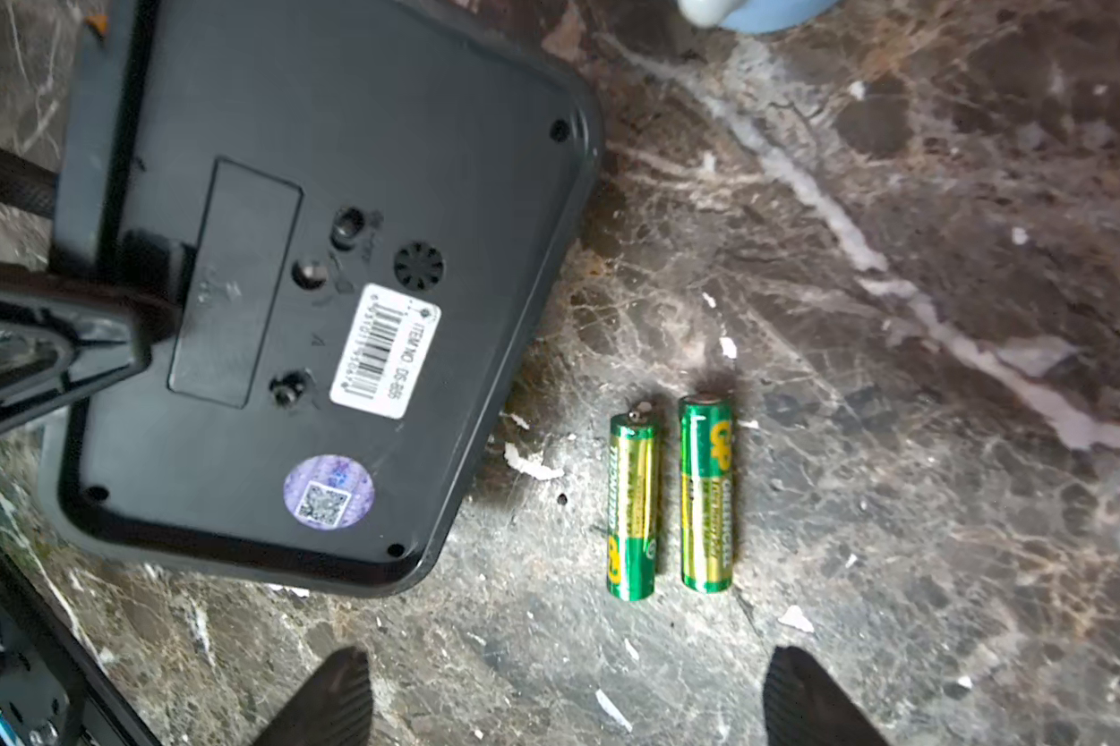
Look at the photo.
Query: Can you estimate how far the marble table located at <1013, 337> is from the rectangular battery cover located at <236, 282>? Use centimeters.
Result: 18
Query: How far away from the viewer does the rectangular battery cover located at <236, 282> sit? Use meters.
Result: 0.14
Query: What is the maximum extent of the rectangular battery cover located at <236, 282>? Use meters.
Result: 0.05
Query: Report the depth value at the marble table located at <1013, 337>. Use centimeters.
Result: 13
